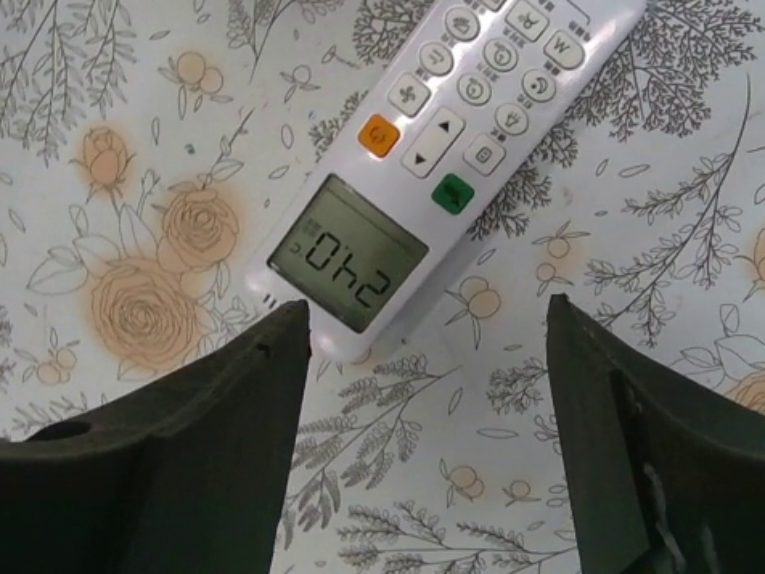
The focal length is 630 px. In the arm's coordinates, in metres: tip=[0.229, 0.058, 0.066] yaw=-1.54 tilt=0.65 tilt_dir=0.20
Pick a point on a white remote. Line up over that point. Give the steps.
White remote: at (542, 0)
Where the gripper would land: (454, 255)
Gap right in the image ~ 0.024 m
Gap up in the image ~ 0.074 m
Image right, in the arm's axes = (cos(yaw), sin(yaw)) = (cos(-1.54), sin(-1.54)) = (0.031, -1.000)
Image up, in the arm's axes = (-sin(yaw), cos(yaw)) = (1.000, 0.031)
Move = gap right * image right + gap up * image up = 0.024 * (0.031, -1.000) + 0.074 * (1.000, 0.031) = (0.075, -0.022) m
New position = tip + move = (0.229, 0.058) + (0.075, -0.022) = (0.304, 0.036) m
Length of the move = sqrt(0.075**2 + (-0.022)**2) = 0.078 m
Lined up to begin with (within 0.02 m)? 0.078 >= 0.02, so no
